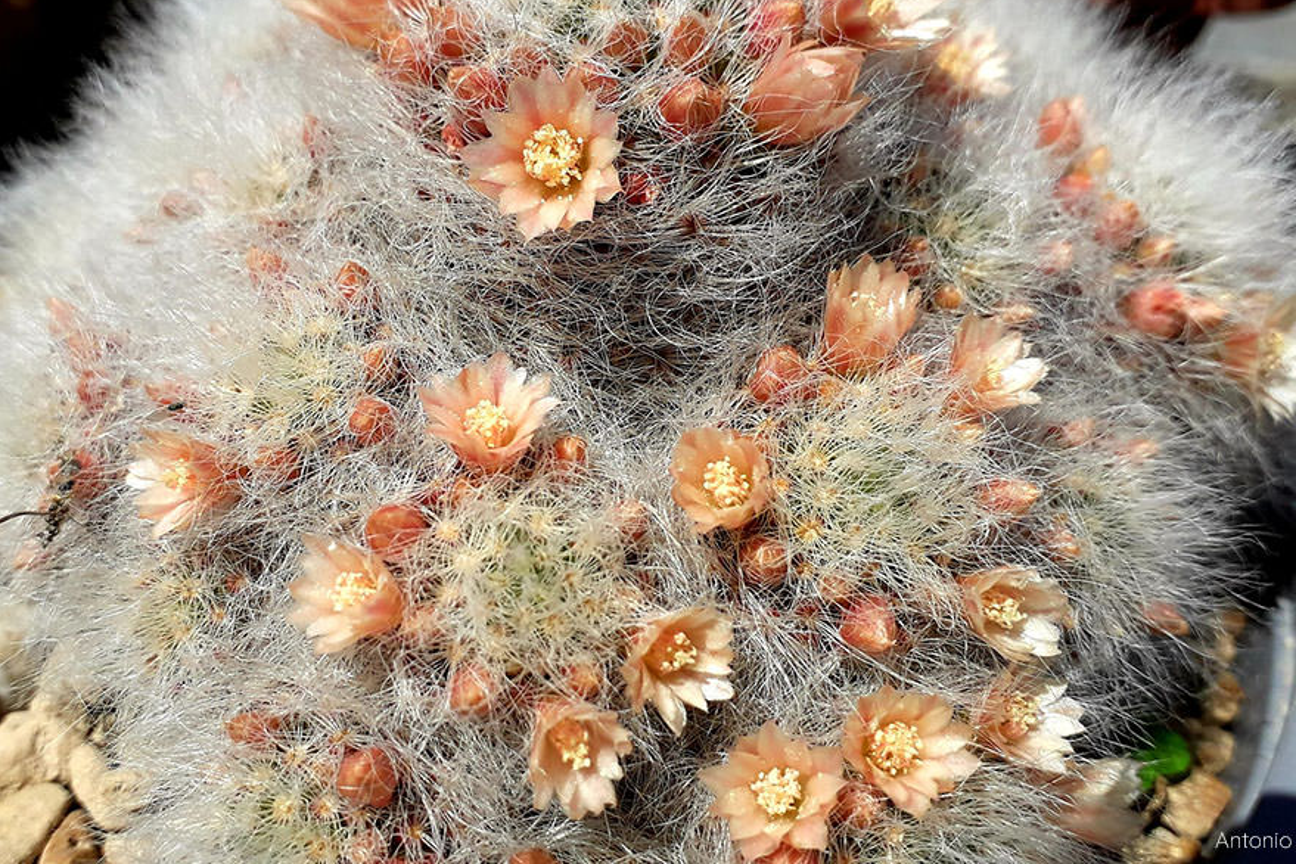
- How wide does the hand have to open to take the pink flower @ [547, 154] in inches?
- 0.5 in.
- Estimate the camera's range to the pink flower @ [547, 154]. In inches, please.
- 5.0 in.
